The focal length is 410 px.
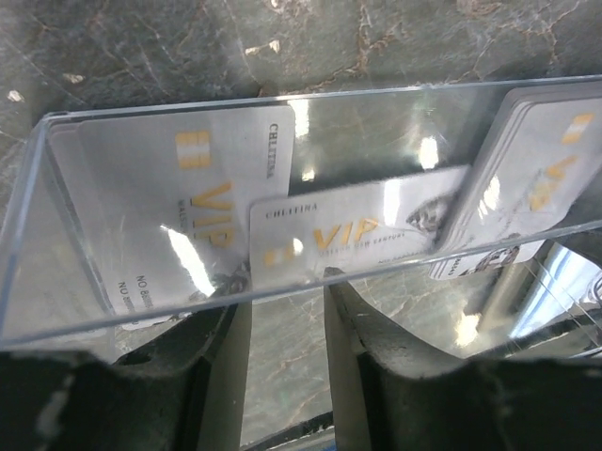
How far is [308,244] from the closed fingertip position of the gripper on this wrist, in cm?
2.0

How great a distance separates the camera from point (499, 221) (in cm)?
18.3

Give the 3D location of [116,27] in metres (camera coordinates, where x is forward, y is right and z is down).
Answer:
(0.087, -0.040, -0.043)

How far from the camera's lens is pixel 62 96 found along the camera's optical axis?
9.3cm

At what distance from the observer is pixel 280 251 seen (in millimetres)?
161

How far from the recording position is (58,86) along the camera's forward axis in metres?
0.092

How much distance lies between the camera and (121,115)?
0.331 feet

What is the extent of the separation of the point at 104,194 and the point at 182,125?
0.031 metres

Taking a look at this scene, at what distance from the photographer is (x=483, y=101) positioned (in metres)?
0.138

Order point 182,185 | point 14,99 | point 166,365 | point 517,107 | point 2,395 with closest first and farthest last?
point 2,395
point 166,365
point 14,99
point 182,185
point 517,107

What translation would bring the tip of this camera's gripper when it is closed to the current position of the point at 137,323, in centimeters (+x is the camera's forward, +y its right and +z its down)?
(1.3, -6.1, 2.1)

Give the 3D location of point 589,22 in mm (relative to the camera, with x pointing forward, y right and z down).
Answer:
(129, 91, -64)

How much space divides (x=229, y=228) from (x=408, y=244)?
87mm

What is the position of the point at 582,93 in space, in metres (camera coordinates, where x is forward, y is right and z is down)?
(0.148, 0.102, -0.048)

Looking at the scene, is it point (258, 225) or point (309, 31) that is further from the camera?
point (258, 225)

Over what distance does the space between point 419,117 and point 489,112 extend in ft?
0.093

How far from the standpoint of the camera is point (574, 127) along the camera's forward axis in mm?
157

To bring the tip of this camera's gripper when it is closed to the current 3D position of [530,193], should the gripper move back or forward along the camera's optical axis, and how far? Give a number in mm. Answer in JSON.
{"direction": "forward", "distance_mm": 25}

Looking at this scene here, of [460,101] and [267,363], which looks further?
[267,363]

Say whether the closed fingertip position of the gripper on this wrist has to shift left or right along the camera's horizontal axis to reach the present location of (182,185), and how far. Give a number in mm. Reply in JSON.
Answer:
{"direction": "left", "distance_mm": 32}

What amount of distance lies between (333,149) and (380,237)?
5.8 centimetres

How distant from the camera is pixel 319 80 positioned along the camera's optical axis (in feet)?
0.368

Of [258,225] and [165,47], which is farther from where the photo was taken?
[258,225]

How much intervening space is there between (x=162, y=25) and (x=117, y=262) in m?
0.078

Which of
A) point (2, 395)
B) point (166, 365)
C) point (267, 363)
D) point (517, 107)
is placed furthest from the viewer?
point (267, 363)

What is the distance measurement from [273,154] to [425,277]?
0.402 ft

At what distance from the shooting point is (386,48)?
4.41 inches
